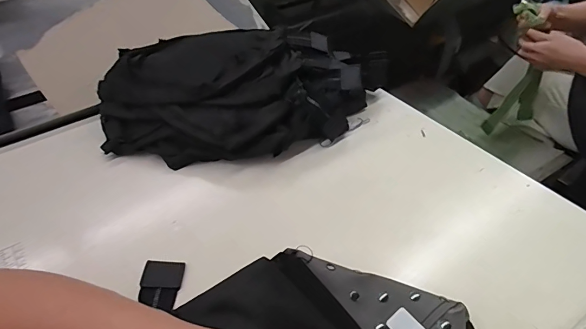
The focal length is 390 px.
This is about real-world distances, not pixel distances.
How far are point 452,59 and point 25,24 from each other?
1162 mm

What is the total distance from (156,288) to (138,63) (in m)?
0.313

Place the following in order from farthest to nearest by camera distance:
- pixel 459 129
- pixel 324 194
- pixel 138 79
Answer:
pixel 459 129
pixel 138 79
pixel 324 194

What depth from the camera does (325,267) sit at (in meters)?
0.320

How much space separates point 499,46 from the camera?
1407mm

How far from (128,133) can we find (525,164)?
92.1cm

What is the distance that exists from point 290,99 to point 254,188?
0.117 meters

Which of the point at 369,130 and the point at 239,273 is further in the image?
the point at 369,130

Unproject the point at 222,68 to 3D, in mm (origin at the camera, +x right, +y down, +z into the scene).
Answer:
(-91, -124, 500)

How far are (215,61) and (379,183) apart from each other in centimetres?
26.2

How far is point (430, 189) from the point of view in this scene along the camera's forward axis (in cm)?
44.2

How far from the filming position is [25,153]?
49.3 cm

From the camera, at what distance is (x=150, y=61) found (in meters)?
0.527

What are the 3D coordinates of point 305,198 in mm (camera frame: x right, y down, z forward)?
(14, 39, 432)

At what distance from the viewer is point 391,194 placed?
0.437 meters

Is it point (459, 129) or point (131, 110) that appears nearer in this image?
point (131, 110)

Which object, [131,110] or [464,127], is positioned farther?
[464,127]

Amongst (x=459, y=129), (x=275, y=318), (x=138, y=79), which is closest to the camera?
(x=275, y=318)

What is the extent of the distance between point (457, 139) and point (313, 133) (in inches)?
7.50

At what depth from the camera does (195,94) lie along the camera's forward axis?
478 mm

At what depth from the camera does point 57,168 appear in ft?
1.624

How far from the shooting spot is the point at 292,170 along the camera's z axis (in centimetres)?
46.8

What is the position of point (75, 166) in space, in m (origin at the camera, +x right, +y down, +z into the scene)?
(-0.283, 0.003, 0.502)
